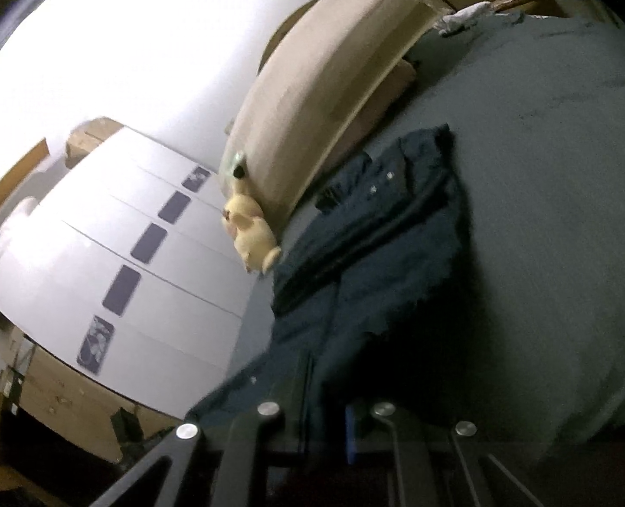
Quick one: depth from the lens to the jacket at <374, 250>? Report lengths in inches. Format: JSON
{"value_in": 14.6}

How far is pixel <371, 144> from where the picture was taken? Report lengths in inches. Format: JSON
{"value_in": 26.8}

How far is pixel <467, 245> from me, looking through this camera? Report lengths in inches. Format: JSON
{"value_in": 9.8}

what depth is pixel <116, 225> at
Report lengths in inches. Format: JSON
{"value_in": 60.6}

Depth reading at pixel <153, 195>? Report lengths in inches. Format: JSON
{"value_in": 71.4}

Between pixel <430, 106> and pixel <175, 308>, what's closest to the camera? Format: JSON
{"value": "pixel <430, 106>"}

